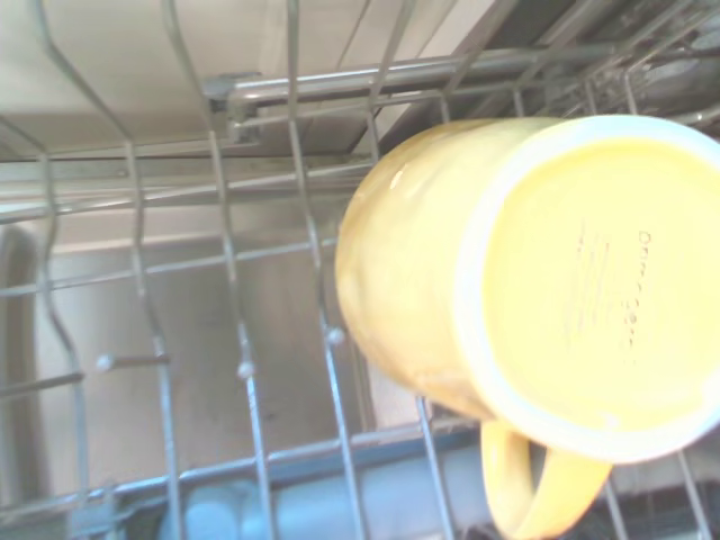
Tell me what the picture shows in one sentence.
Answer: A yellow mug sits upside down in a metal wire dishwasher rack, with its base facing the camera and its handle toward the bottom of the picture.
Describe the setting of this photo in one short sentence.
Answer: It is the inside of a dishwasher, looking down at a wire rack.
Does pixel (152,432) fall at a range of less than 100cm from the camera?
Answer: Yes
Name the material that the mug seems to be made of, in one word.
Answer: Ceramic
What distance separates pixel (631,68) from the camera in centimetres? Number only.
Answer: 28.8
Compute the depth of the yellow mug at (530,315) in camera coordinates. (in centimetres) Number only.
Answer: 15.4
